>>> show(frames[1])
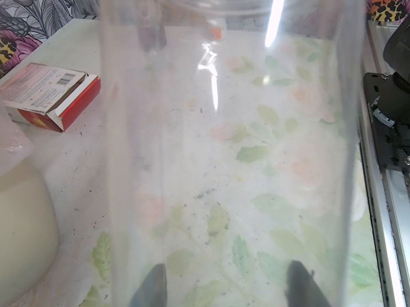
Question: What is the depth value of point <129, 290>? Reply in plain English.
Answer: The distance from the camera to point <129, 290> comes out to 26.4 centimeters.

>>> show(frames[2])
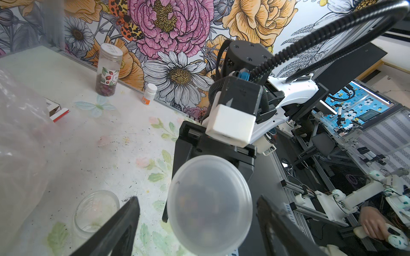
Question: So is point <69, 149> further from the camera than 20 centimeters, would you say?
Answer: Yes.

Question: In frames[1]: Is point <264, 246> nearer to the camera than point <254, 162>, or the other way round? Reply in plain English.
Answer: Between point <254, 162> and point <264, 246>, the one closer to the camera is point <264, 246>.

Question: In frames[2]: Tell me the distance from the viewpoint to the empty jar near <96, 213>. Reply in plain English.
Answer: Measured from the camera, the empty jar near <96, 213> is 19.7 centimeters away.

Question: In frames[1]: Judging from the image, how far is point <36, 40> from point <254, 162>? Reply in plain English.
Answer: The straight-line distance between point <36, 40> and point <254, 162> is 63.8 centimeters.

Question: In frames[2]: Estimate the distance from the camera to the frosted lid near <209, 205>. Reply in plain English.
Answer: Measured from the camera, the frosted lid near <209, 205> is 9.2 centimeters away.

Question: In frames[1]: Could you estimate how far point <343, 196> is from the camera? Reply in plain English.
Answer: Point <343, 196> has a depth from the camera of 29.0 centimeters.

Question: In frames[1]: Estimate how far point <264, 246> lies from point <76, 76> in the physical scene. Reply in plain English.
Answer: Taking depth into account, point <76, 76> and point <264, 246> are 41.0 centimeters apart.

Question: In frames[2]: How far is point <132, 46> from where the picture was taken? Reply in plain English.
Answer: From the lens, point <132, 46> is about 62.5 centimeters away.

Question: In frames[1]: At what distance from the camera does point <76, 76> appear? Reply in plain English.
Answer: The distance from the camera to point <76, 76> comes out to 44.0 centimeters.

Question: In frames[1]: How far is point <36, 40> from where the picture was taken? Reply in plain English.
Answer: Point <36, 40> sits 62.6 centimeters from the camera.

